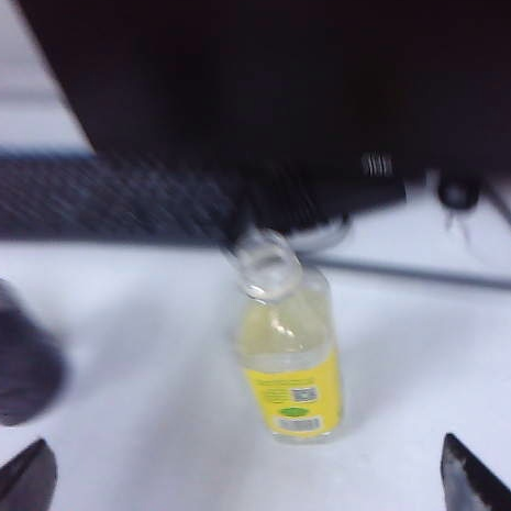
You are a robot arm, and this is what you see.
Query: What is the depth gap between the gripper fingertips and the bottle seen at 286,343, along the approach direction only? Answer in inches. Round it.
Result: 6 in
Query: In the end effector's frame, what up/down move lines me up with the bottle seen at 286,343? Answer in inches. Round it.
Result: down 4 in
